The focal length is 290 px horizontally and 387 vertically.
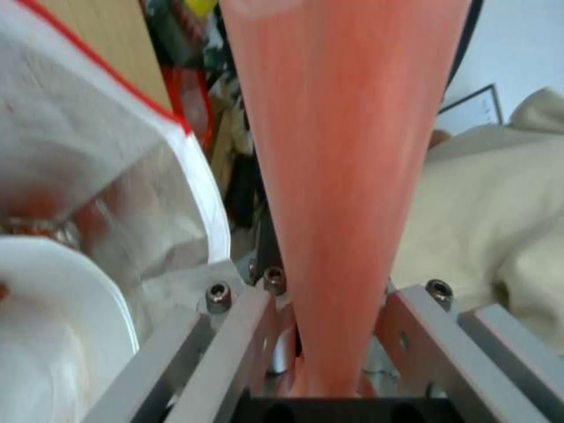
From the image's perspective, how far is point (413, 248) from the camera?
0.588 m

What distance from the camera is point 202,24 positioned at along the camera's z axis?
97.1 cm

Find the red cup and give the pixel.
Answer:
(347, 176)

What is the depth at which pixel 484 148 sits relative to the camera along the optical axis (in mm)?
541

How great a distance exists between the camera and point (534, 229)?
44.1 centimetres

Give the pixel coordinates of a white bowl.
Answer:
(52,329)

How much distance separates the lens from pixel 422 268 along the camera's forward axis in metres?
0.578

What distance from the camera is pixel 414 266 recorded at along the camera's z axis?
1.921ft

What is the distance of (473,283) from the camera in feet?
1.753

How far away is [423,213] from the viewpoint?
58.1 cm
